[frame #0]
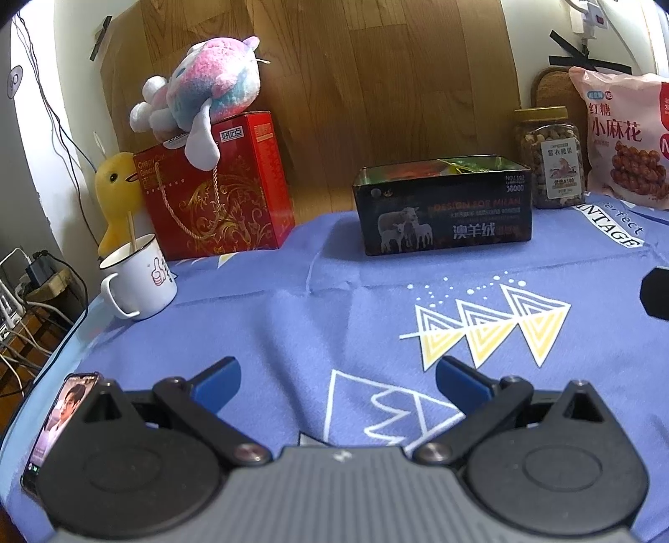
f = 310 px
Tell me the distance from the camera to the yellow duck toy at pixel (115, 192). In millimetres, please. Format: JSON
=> {"value_mm": 374}
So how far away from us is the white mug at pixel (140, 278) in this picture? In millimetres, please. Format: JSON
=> {"value_mm": 307}
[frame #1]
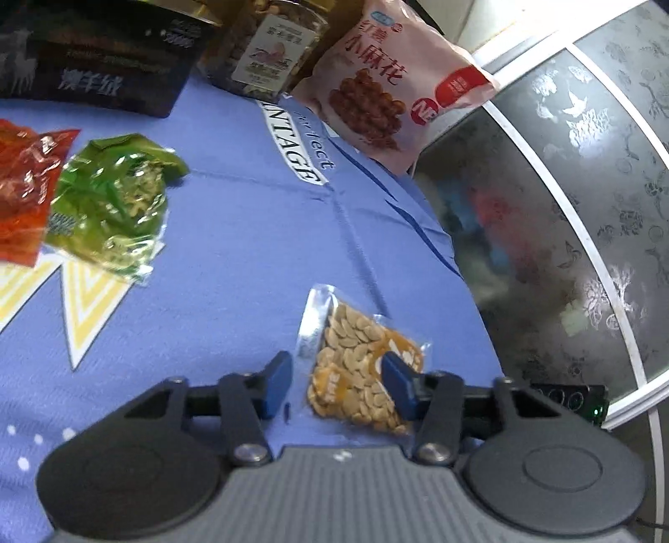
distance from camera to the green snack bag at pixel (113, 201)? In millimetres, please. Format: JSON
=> {"value_mm": 115}
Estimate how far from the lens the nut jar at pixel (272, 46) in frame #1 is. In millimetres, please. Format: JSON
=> {"value_mm": 251}
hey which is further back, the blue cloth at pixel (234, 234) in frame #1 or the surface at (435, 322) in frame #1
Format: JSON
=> {"value": "surface at (435, 322) in frame #1"}
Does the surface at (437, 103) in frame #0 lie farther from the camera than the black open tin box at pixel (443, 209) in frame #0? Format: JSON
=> {"value": true}
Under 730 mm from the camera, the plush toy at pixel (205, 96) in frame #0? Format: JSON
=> {"value": true}
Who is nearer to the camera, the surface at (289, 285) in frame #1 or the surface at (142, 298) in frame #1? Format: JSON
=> {"value": "surface at (142, 298) in frame #1"}
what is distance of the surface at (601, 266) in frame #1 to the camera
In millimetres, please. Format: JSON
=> {"value_mm": 423}
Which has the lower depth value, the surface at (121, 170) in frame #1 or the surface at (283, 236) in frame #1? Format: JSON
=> {"value": "surface at (121, 170) in frame #1"}
